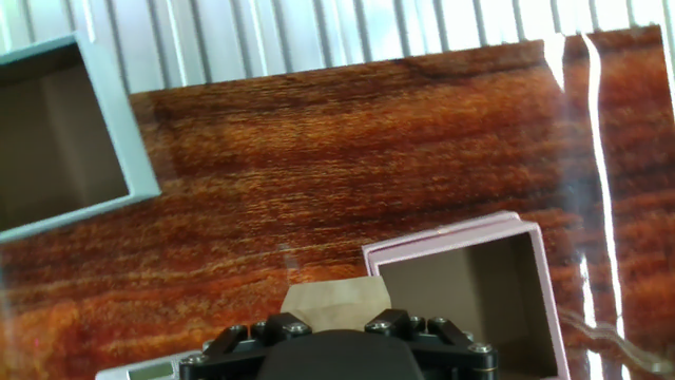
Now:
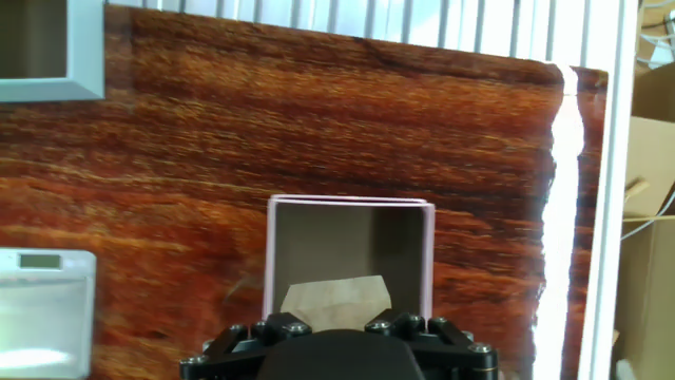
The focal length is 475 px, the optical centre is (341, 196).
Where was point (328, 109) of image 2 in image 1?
[387, 141]
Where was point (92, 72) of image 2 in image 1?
[143, 172]
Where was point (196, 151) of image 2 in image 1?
[269, 221]
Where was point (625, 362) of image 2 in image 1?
out of view
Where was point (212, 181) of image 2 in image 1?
[293, 246]
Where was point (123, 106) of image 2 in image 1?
[183, 195]
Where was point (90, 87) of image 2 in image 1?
[148, 189]
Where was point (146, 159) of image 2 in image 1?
[222, 243]
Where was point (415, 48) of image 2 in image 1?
[458, 53]
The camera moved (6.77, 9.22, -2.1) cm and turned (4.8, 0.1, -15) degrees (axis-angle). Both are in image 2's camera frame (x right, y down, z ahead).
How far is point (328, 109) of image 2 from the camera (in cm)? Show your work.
Same point in image 1: (387, 141)
Lens distortion: small
Corrected for the turn = (387, 141) rotated by (-4.8, -0.1, 15) degrees = (393, 194)
Shift in y = 194 - 109 = 85 px
Pixels from centre = 194 - 196 = -2 px
Depth = (focal length · move down - pixels from centre · move ahead) / shift = (475 · 9.22 - (-2) · (-2.1)) / 85 = (4379.5 - 4.2) / 85 = 4375.3 / 85 = 51.5 cm
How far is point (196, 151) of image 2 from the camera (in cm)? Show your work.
Same point in image 1: (269, 221)
Lens distortion: small
Corrected for the turn = (269, 221) rotated by (-4.8, -0.1, 15) degrees = (258, 241)
Shift in y = 241 - 151 = 90 px
Pixels from centre = 241 - 196 = 45 px
Depth = (focal length · move down - pixels from centre · move ahead) / shift = (475 · 9.22 - 45 · (-2.1)) / 90 = (4379.5 - (-94.5)) / 90 = 4474 / 90 = 49.7 cm
